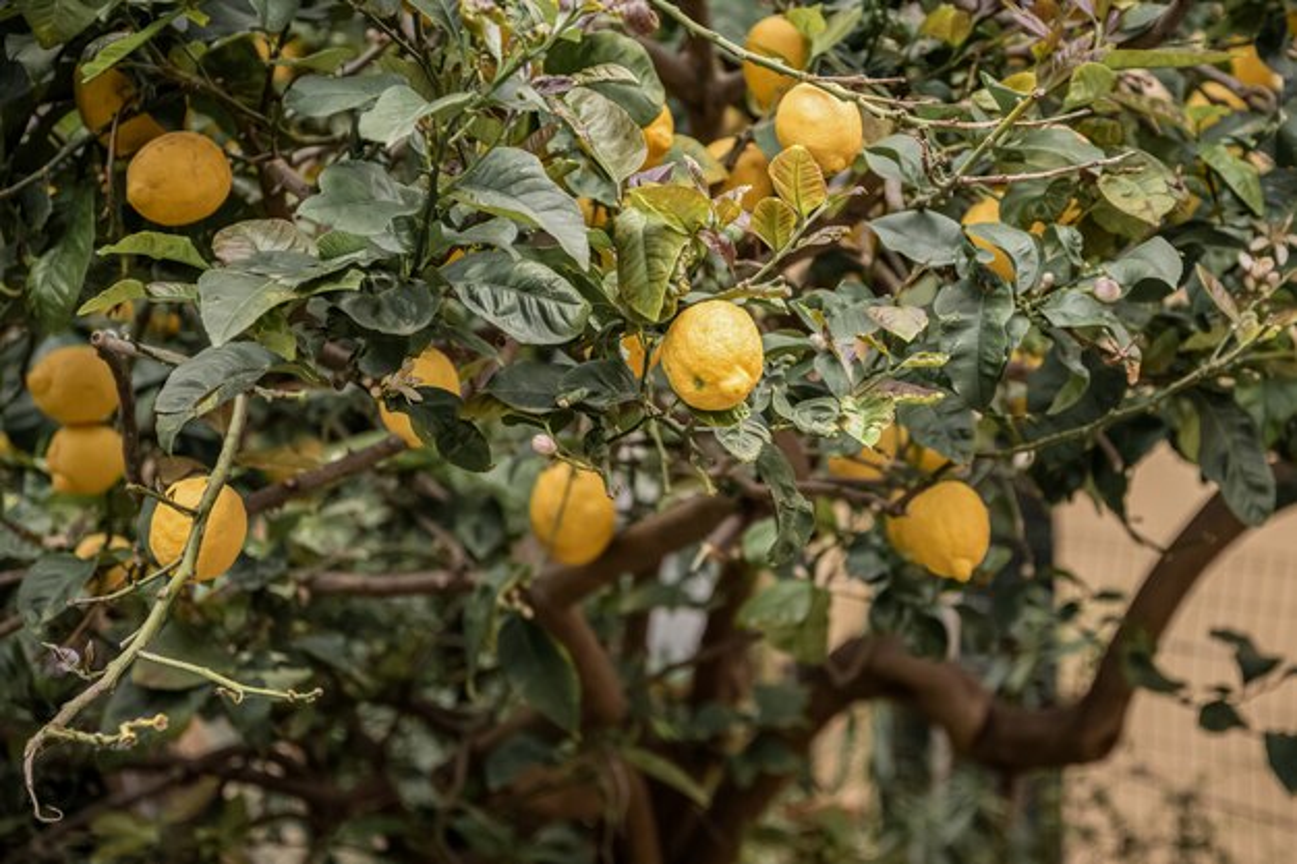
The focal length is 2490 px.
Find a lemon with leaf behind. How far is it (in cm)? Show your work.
Position in the image: (713, 355)
Endpoints: (709, 409), (715, 301)
Span in pixels = √((715 - 709)² + (409 - 301)²) = 108 px
Real span ≈ 6.6 cm
Distance = focal length × real span / span in pixels = 2490 × 6.6 / 108 = 152.2 cm
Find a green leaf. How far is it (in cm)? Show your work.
Position in the image: (63, 264)
Endpoints: (42, 328), (90, 187)
Span in pixels = √((90 - 42)² + (328 - 187)²) = 149 px
Real span ≈ 10.6 cm
Distance = focal length × real span / span in pixels = 2490 × 10.6 / 149 = 177.1 cm
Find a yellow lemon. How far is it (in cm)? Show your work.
Position in the image: (214, 533)
Endpoints: (150, 523), (247, 535)
Span in pixels = √((247 - 150)² + (535 - 523)²) = 98 px
Real span ≈ 6.7 cm
Distance = focal length × real span / span in pixels = 2490 × 6.7 / 98 = 170.2 cm
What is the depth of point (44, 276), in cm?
178.6
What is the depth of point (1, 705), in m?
2.14
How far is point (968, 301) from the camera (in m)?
1.70
